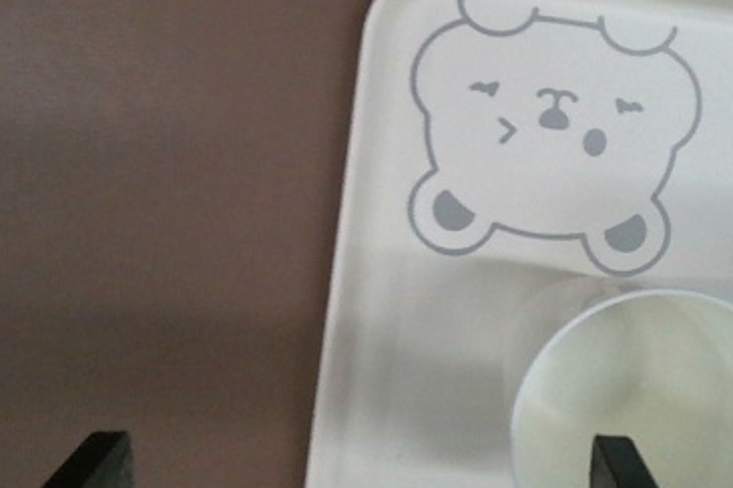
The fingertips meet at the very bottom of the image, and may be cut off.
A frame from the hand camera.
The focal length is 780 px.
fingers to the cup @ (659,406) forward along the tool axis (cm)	10
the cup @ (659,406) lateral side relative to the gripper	right
